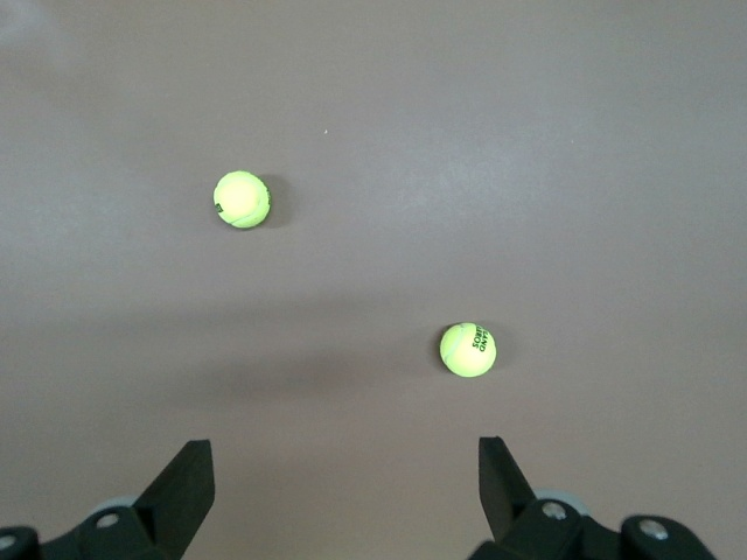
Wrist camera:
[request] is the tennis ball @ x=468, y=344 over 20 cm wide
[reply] no
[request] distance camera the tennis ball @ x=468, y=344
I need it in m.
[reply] about 0.541 m
